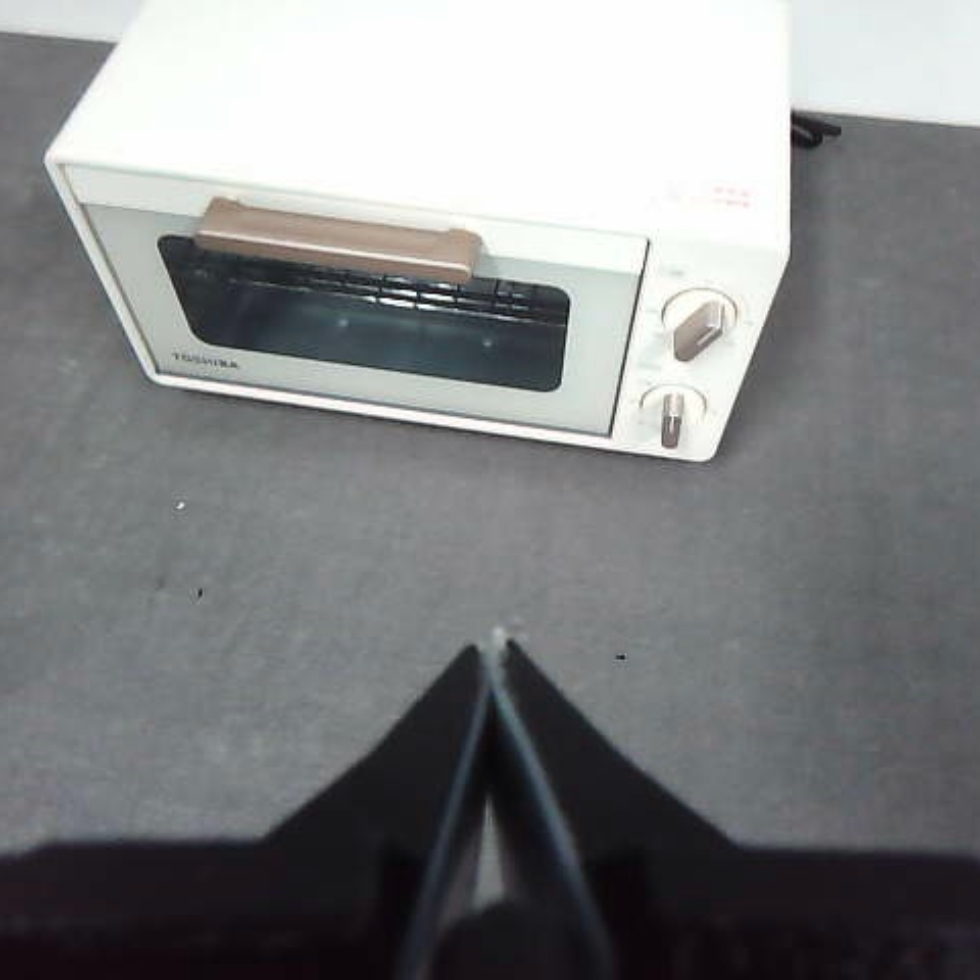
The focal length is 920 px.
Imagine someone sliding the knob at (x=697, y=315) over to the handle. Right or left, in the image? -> left
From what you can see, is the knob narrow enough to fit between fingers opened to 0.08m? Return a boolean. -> True
